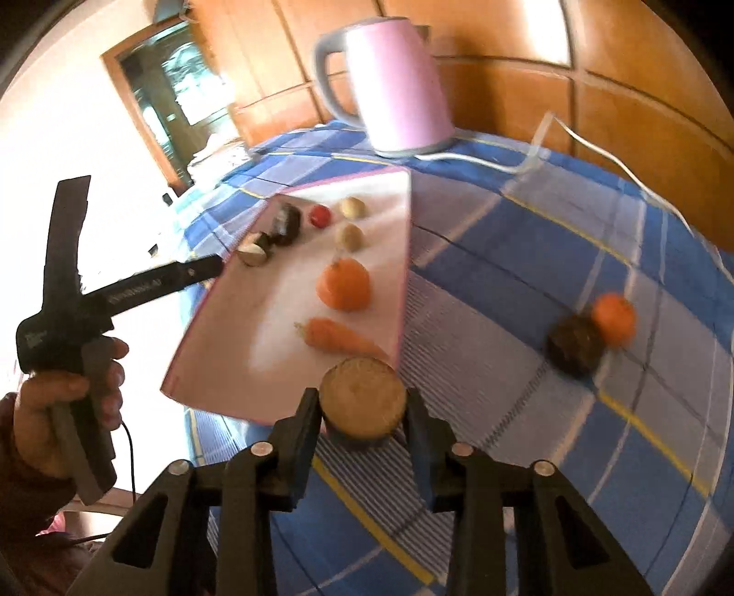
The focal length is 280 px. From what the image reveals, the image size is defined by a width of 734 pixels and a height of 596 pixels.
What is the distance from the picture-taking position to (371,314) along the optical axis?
210 mm

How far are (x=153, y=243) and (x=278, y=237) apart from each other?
246.8 centimetres

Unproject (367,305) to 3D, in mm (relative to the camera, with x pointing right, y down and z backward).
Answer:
(4, -11, -212)

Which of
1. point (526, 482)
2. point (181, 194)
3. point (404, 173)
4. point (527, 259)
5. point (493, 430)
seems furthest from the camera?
point (181, 194)

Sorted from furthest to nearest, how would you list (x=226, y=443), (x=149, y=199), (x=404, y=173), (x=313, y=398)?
(x=149, y=199) → (x=404, y=173) → (x=226, y=443) → (x=313, y=398)

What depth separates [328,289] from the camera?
0.200m

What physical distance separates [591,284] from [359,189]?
0.280 m

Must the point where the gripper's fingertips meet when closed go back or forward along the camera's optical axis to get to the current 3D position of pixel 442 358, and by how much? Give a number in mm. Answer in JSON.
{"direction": "forward", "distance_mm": 50}

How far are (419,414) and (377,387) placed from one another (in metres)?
0.019

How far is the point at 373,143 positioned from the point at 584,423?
467mm

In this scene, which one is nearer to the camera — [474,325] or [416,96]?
[474,325]

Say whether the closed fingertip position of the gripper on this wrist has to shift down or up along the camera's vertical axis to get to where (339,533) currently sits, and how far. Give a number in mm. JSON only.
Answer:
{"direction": "down", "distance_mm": 86}

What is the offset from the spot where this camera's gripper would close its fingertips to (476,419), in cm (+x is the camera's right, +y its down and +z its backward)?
(6.7, 2.2, -2.0)

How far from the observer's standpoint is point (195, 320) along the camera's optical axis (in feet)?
0.747

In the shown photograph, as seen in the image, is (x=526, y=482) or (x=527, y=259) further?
(x=527, y=259)

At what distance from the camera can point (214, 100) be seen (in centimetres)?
285.5

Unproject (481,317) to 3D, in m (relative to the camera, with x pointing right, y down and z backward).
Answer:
(0.087, -0.002, -0.191)

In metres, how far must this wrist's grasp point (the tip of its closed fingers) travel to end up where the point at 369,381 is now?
0.028

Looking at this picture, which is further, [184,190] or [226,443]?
[184,190]

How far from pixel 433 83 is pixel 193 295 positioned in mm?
450

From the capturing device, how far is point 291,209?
0.287 meters

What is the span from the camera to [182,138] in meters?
2.854

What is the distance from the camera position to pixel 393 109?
0.328 m

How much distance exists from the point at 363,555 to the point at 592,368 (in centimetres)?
17.4

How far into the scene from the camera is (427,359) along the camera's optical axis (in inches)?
7.12

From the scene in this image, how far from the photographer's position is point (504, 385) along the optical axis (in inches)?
6.18

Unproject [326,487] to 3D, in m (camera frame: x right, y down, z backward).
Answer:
(-0.020, 0.100, -0.146)
